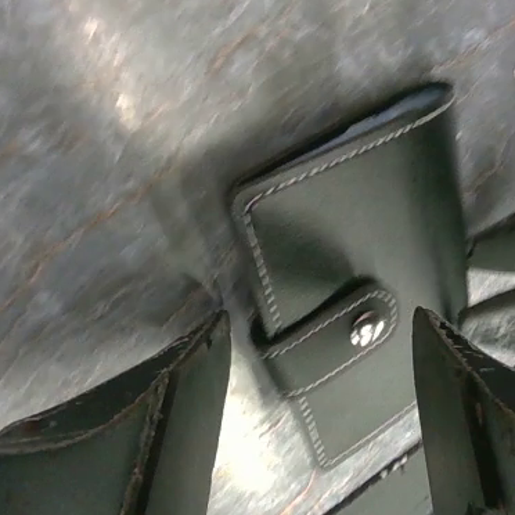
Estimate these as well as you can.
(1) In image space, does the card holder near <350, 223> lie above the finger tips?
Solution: Yes.
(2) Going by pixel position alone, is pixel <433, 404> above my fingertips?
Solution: No.
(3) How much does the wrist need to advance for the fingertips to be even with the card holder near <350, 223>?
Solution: Approx. 1.7cm.
